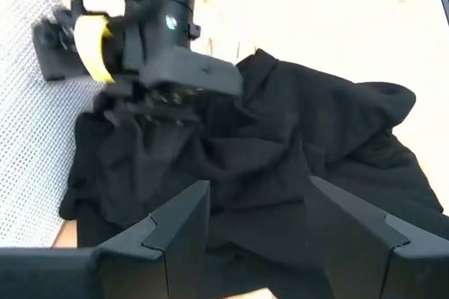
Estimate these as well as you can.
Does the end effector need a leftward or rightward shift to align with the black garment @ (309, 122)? right
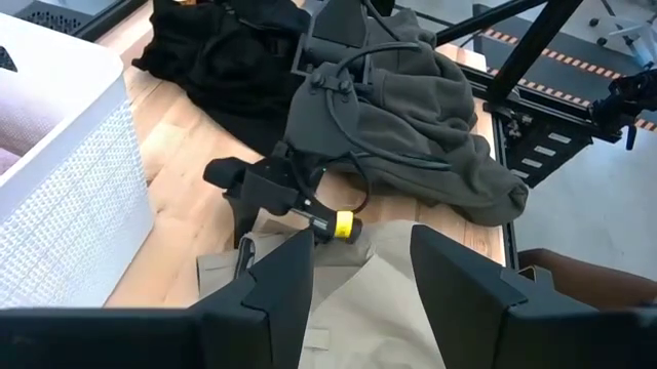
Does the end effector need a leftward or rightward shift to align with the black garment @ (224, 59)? left
